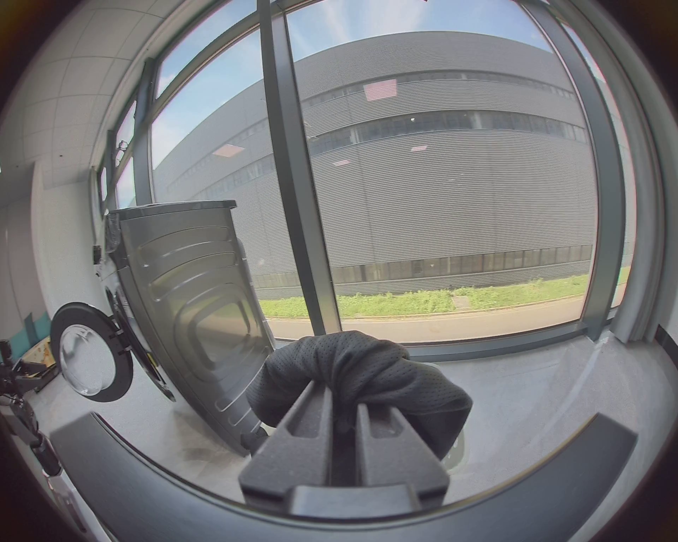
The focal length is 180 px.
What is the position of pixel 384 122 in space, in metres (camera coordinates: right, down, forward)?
(0.158, -0.526, 0.534)

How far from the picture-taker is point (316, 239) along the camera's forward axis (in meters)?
0.72

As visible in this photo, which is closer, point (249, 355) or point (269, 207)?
point (249, 355)

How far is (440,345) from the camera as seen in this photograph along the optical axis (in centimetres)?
79.5

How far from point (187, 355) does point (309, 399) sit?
50.3 cm

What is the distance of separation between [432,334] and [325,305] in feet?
1.76

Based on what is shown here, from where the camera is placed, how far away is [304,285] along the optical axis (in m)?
0.72

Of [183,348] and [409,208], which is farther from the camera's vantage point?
[409,208]

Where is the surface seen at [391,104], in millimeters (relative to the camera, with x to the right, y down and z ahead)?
(185, -587, 497)

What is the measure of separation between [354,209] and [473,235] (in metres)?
0.47

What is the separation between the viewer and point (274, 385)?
84 millimetres

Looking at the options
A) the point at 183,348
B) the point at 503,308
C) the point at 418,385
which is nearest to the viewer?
the point at 418,385

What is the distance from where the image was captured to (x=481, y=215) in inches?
22.12

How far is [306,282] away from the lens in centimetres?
71.3

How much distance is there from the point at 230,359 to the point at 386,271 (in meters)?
0.65

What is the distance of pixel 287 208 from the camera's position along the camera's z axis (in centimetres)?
63.9

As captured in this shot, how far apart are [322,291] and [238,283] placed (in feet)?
1.09

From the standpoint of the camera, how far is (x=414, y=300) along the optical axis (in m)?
0.76

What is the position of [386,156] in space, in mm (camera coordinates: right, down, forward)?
(168, -405, 576)

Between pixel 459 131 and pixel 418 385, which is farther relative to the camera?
pixel 459 131

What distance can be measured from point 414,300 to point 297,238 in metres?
0.55

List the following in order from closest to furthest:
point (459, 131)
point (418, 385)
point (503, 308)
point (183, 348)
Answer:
point (418, 385), point (183, 348), point (459, 131), point (503, 308)

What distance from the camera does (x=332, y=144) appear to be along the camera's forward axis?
23.60 inches
